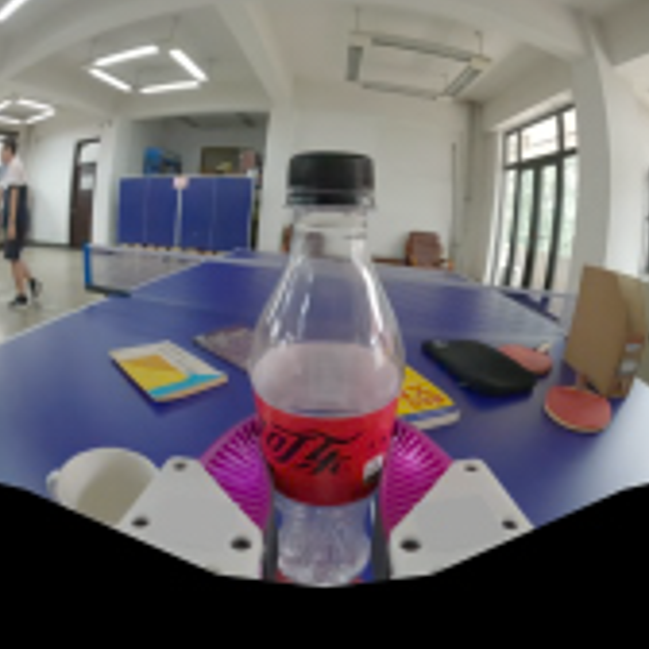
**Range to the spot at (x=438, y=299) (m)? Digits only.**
1.030

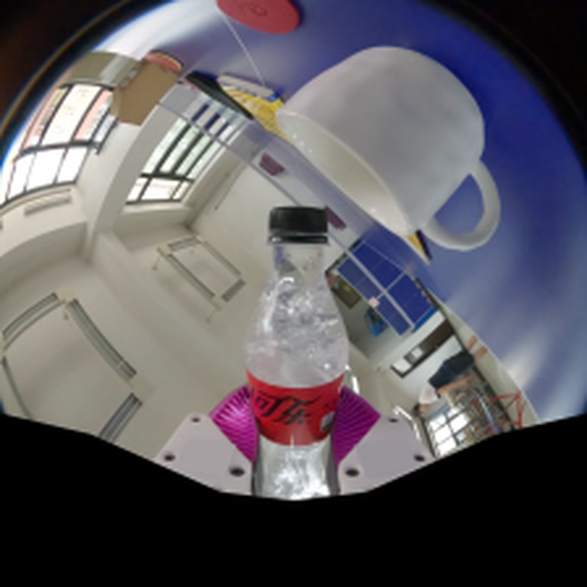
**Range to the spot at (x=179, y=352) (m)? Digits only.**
2.982

